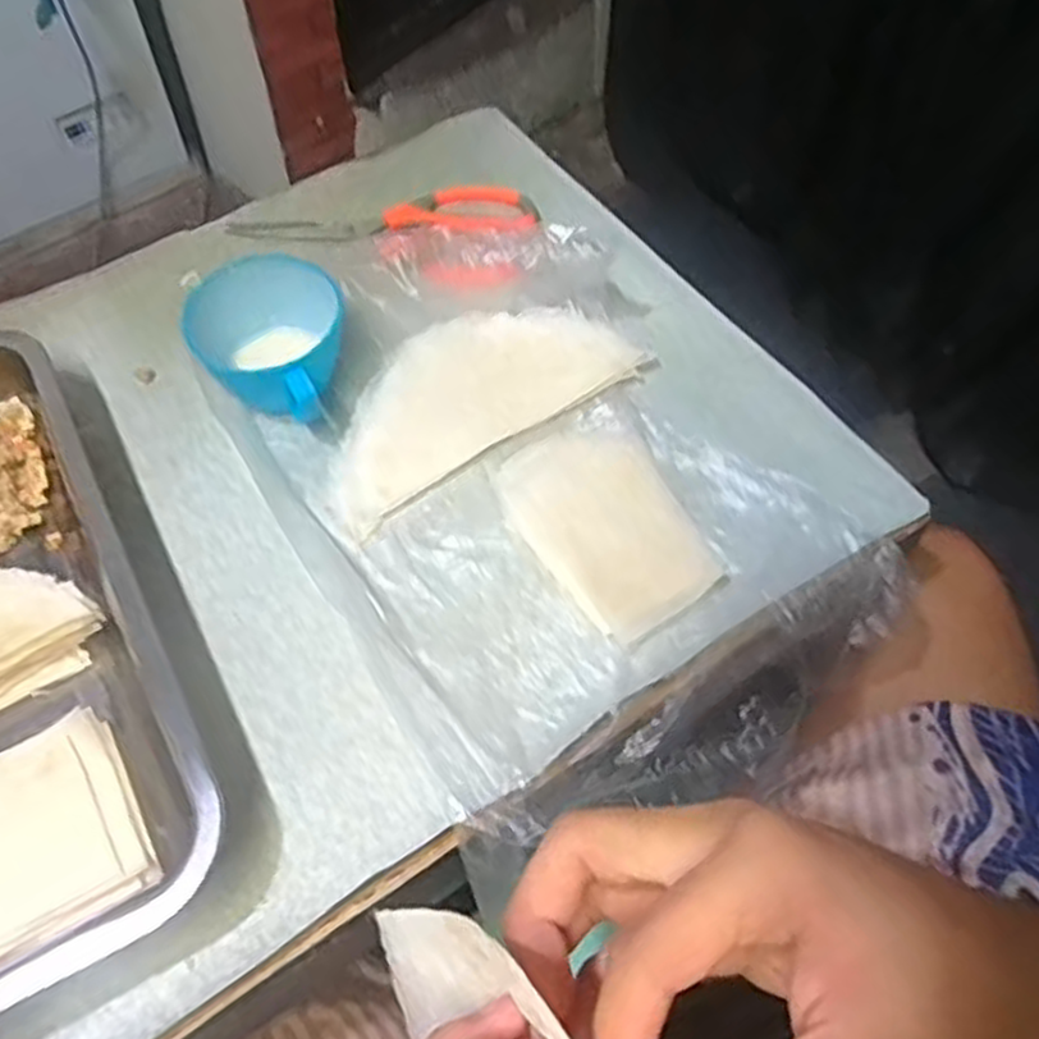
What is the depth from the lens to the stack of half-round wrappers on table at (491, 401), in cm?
53.6
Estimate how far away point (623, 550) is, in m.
0.49
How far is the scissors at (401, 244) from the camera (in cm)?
61.6
